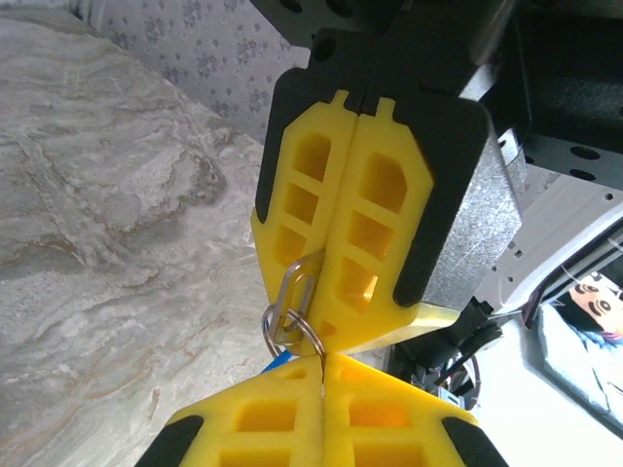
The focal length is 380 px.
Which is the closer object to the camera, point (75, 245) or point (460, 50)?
point (460, 50)

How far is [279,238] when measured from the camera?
0.096 m

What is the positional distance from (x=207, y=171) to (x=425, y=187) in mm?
512

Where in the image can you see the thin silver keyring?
(292, 326)

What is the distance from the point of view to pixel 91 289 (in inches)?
13.36

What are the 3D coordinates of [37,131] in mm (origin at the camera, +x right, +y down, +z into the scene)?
(-318, -117, 431)

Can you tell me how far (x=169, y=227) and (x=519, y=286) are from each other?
1.226 feet

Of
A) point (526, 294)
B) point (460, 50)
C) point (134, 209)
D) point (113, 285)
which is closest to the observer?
point (460, 50)

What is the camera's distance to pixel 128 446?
0.274 metres

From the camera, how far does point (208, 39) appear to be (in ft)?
2.269

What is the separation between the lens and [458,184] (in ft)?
0.212

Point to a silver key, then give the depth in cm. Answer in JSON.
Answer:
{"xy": [303, 282], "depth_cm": 8.9}

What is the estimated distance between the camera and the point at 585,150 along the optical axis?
9.1 centimetres

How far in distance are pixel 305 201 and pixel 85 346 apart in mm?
297

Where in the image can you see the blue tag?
(280, 362)

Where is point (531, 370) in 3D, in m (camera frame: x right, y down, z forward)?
(0.356, 0.225, 0.626)

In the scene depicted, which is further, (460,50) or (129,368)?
(129,368)

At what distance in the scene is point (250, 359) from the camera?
374mm

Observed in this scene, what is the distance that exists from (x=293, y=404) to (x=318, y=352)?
0.066 ft

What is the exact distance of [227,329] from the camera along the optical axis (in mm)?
384
